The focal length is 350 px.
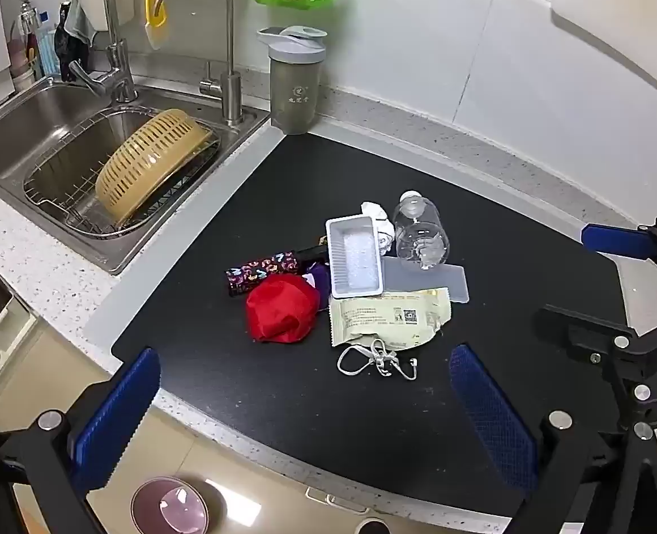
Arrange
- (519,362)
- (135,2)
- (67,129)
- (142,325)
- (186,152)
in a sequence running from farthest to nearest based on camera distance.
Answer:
(67,129)
(135,2)
(186,152)
(519,362)
(142,325)

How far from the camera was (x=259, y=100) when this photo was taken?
610 mm

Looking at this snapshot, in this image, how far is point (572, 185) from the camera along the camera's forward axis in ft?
1.65

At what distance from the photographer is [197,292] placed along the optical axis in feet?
1.16

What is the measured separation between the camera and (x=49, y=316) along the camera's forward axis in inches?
11.76

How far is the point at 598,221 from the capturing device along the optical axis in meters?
0.52

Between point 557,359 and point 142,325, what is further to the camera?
point 557,359

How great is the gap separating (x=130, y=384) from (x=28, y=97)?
40.66 inches

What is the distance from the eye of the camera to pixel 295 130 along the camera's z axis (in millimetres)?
543

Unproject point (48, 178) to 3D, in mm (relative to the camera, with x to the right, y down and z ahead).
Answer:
(-516, -158, 476)

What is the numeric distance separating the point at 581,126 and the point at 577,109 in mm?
31

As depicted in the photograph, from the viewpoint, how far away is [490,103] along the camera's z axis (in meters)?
0.48

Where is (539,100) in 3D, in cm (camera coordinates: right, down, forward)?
(34.4, -25.8, 43.6)

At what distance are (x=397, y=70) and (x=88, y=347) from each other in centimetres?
58.4

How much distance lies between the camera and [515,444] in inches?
2.75

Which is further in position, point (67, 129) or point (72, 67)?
point (67, 129)

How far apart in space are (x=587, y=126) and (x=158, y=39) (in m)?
0.70

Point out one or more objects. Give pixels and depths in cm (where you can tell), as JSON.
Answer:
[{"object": "white cord", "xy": [374, 361]}, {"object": "white plastic tray", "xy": [354, 254], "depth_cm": 36.4}, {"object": "yellow colander", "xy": [153, 166], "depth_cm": 38.6}, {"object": "yellowish wrapper", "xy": [388, 319], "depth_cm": 33.6}]
